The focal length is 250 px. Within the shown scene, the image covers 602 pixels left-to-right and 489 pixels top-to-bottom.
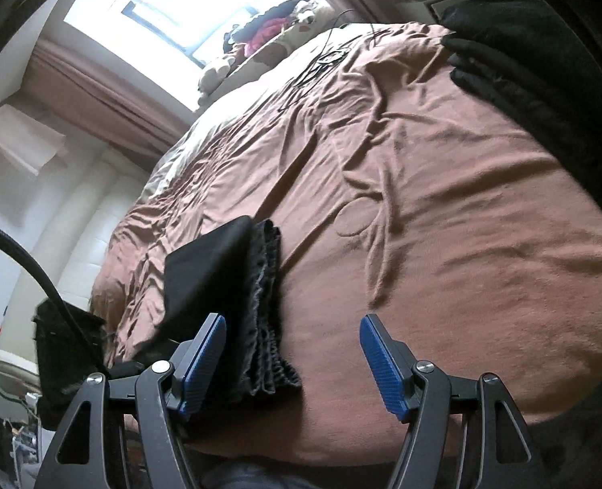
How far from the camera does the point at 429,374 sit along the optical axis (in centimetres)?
7.3

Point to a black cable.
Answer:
(328,59)

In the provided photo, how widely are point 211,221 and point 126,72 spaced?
1564 millimetres

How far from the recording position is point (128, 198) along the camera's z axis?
4.822 ft

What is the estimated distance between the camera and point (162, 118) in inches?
53.50

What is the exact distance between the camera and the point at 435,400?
6.1cm

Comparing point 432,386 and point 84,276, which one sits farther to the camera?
point 84,276

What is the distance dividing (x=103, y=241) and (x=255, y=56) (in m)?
1.38

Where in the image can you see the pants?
[231, 288]

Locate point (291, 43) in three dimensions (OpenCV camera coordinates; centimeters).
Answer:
(-3.8, -111.4, 109.3)

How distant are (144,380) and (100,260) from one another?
1.50 metres

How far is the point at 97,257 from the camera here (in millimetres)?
1109

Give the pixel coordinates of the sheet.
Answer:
(436, 208)

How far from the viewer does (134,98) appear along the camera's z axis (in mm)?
1194

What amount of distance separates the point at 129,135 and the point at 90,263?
890 millimetres

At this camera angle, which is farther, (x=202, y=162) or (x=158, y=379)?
(x=202, y=162)

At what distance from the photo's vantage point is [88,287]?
98.2cm

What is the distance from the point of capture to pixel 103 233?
3.955 feet

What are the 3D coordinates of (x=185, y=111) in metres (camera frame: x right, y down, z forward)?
(-0.750, -0.884, 1.401)

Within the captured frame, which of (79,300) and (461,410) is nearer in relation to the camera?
(461,410)
